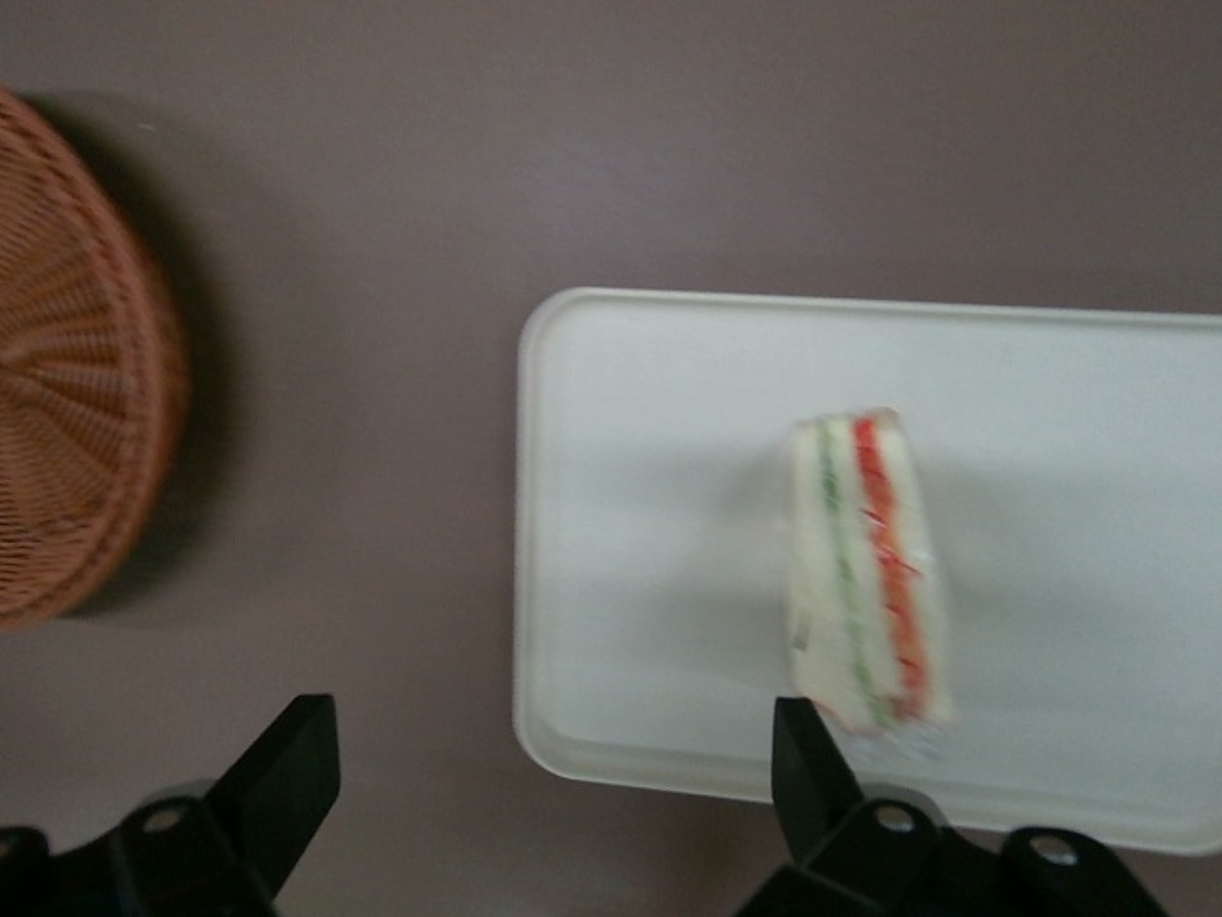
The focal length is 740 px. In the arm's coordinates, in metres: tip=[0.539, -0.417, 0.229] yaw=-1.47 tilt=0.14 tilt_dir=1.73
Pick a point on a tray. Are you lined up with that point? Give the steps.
Tray: pixel (650, 575)
Spot straight below the gripper: (653, 494)
Gap right in the image: about -0.001 m
Gap up in the image: about -0.044 m
Image right, in the arm's axes = (cos(yaw), sin(yaw)) = (cos(-1.47), sin(-1.47)) = (0.101, -0.995)
Image up, in the arm's axes = (-sin(yaw), cos(yaw)) = (0.995, 0.101)
Move = gap right * image right + gap up * image up = -0.001 * (0.101, -0.995) + (-0.044) * (0.995, 0.101) = (-0.044, -0.003) m
New position = tip + move = (0.539, -0.417) + (-0.044, -0.003) = (0.495, -0.420) m
Length of the move = sqrt((-0.044)^2 + (-0.003)^2) = 0.044 m
Lined up (within 0.02 m)? 0.044 >= 0.02, so no
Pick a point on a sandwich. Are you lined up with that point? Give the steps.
Sandwich: pixel (869, 570)
Spot straight below the gripper: (653, 494)
Gap right in the image: about 0.103 m
Gap up in the image: about -0.024 m
Image right, in the arm's axes = (cos(yaw), sin(yaw)) = (cos(-1.47), sin(-1.47)) = (0.101, -0.995)
Image up, in the arm's axes = (-sin(yaw), cos(yaw)) = (0.995, 0.101)
Move = gap right * image right + gap up * image up = 0.103 * (0.101, -0.995) + (-0.024) * (0.995, 0.101) = (-0.013, -0.105) m
New position = tip + move = (0.539, -0.417) + (-0.013, -0.105) = (0.526, -0.522) m
Length of the move = sqrt((-0.013)^2 + (-0.105)^2) = 0.106 m
Lined up (within 0.02 m)? 0.106 >= 0.02, so no
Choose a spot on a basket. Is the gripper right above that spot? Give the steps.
Basket: pixel (77, 461)
Spot straight below the gripper: (653, 494)
Gap right in the image: about -0.320 m
Gap up in the image: about 0.015 m
Image right, in the arm's axes = (cos(yaw), sin(yaw)) = (cos(-1.47), sin(-1.47)) = (0.101, -0.995)
Image up, in the arm's axes = (-sin(yaw), cos(yaw)) = (0.995, 0.101)
Move = gap right * image right + gap up * image up = -0.320 * (0.101, -0.995) + 0.015 * (0.995, 0.101) = (-0.017, 0.320) m
New position = tip + move = (0.539, -0.417) + (-0.017, 0.320) = (0.522, -0.097) m
Length of the move = sqrt((-0.017)^2 + 0.320^2) = 0.320 m
Lined up (within 0.02 m)? 0.320 >= 0.02, so no
